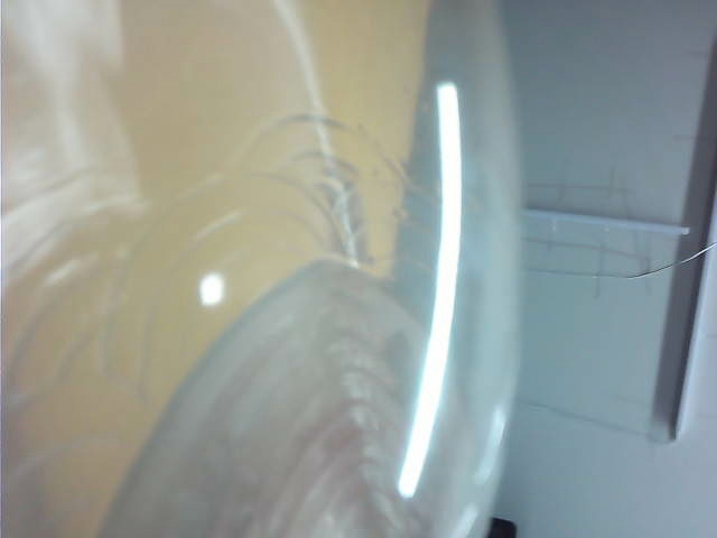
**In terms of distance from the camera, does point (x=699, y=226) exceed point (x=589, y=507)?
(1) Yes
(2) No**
2

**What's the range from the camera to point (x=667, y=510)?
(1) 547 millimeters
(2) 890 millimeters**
2

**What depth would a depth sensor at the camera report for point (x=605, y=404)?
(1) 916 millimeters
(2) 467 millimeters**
1

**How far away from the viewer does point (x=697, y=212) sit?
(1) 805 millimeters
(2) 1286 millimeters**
1

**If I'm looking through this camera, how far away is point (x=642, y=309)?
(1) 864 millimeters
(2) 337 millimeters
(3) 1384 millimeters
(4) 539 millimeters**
1

